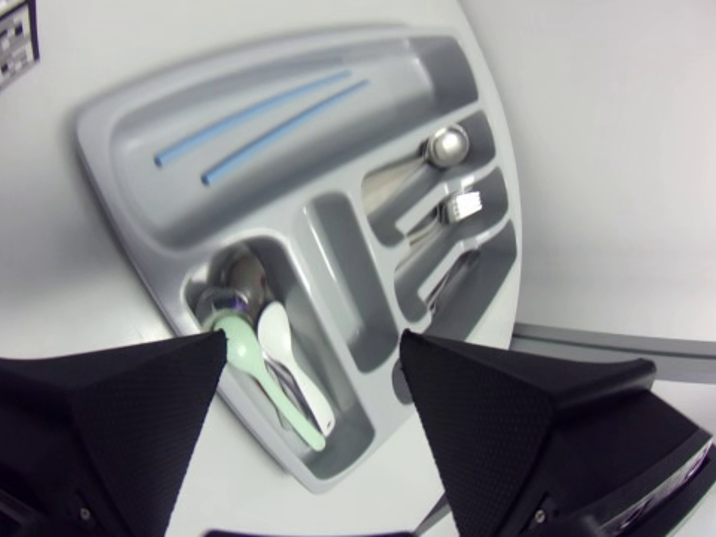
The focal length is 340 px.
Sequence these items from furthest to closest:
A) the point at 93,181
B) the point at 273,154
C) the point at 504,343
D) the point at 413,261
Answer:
the point at 504,343 > the point at 413,261 > the point at 273,154 > the point at 93,181

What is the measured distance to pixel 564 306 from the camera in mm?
750

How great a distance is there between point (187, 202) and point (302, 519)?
0.920 feet

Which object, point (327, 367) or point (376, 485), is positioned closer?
point (327, 367)

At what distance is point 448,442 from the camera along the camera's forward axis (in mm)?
81

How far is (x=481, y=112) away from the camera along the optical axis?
321 mm

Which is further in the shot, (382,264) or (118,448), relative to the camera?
(382,264)

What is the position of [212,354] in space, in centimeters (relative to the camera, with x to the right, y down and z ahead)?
(-4.4, 2.7, 9.5)

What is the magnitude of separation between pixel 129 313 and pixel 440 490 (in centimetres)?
50.9

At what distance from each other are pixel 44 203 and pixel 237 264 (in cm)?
11.2

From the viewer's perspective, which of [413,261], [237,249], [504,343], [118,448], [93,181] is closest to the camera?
[118,448]

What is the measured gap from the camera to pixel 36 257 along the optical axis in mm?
109

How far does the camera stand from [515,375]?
0.057m

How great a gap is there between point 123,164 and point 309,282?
12.0 cm

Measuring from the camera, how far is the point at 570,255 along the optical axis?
66.0 cm

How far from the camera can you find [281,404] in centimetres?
21.1

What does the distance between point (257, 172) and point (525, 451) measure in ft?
0.647

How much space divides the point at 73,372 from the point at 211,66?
150 mm

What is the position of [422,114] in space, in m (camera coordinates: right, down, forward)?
(0.070, -0.157, 0.321)

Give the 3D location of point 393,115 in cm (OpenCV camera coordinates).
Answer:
(3.5, -14.1, 29.2)

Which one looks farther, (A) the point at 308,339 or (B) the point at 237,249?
(A) the point at 308,339

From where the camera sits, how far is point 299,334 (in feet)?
0.699

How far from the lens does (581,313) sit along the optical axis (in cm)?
72.9
